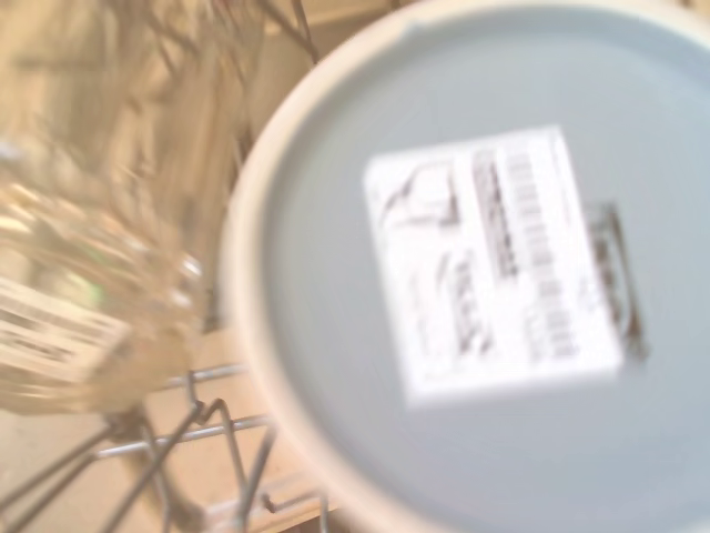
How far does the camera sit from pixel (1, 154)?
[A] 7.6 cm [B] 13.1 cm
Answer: [B] 13.1 cm
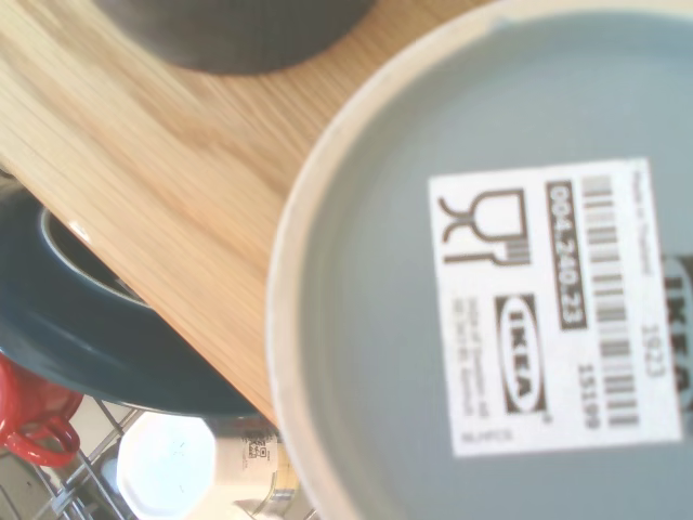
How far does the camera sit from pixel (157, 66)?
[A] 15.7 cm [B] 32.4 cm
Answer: [A] 15.7 cm
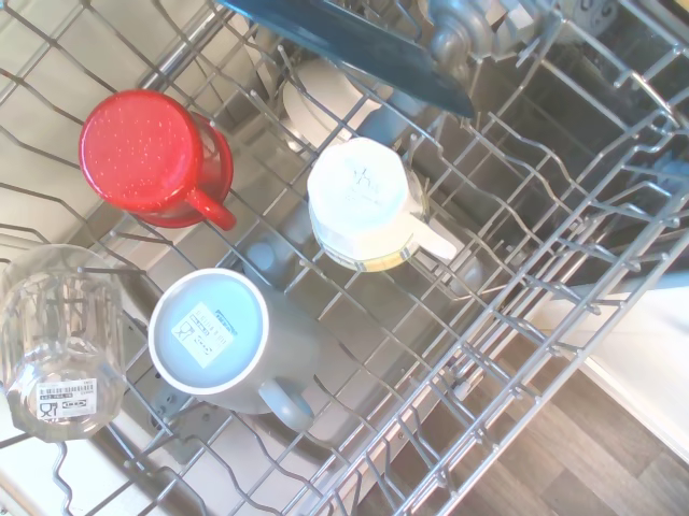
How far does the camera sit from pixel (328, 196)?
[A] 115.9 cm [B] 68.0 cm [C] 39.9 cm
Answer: [C] 39.9 cm
